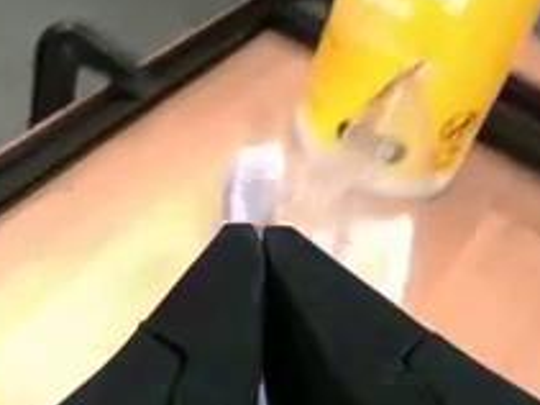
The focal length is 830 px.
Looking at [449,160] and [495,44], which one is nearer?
[495,44]

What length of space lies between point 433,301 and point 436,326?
16 mm

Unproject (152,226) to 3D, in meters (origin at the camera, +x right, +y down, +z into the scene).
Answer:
(-0.063, 0.012, 0.437)

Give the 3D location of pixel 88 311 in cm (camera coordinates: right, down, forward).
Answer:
(-8.6, 5.1, 39.1)

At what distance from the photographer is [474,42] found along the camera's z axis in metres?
0.42

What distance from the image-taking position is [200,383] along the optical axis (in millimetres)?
66

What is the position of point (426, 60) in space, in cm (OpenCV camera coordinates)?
(7.9, -7.4, 43.2)

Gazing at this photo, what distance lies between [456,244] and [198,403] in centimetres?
44.0

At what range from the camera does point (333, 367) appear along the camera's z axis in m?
0.07

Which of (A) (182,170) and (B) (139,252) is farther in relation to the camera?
(A) (182,170)

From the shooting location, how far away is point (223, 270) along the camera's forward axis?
0.298 ft

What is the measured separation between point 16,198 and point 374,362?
0.38 metres

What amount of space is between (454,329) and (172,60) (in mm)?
232

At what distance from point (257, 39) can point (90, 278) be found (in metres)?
0.25

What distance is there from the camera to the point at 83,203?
43.6 cm

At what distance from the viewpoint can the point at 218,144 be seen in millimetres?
497

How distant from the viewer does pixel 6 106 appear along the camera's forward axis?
1.68 metres

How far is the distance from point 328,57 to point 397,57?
1.95 inches

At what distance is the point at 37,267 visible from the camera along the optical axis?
15.77 inches

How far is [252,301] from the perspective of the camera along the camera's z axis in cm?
8.3
